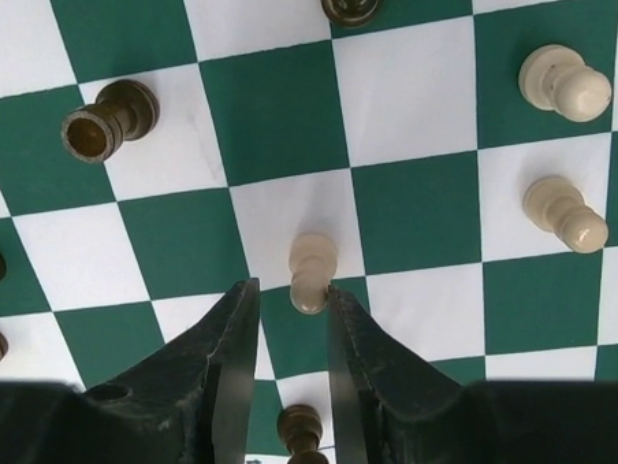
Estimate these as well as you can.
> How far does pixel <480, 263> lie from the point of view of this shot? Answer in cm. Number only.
17.0
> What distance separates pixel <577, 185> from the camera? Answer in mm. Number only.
158
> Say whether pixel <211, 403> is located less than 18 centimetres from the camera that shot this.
Yes.
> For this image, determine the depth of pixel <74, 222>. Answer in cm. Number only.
17.1
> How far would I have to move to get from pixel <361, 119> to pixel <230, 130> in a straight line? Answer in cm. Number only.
3.8
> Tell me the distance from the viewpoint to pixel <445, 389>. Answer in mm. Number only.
78
